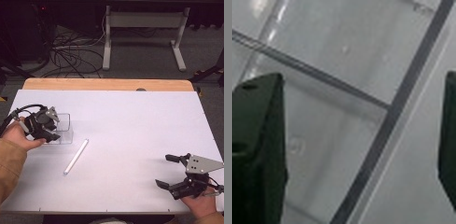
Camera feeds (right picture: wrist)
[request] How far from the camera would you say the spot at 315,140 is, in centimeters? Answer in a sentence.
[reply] The distance between the lens and the spot at 315,140 is 16.7 centimeters.
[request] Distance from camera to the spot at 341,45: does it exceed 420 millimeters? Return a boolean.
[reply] False
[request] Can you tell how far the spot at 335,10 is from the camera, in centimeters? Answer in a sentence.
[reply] The camera sees the spot at 335,10 at a depth of 17.1 centimeters.
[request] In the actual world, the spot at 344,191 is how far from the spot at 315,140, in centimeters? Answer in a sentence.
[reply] The direct distance between the spot at 344,191 and the spot at 315,140 works out to 2.0 centimeters.
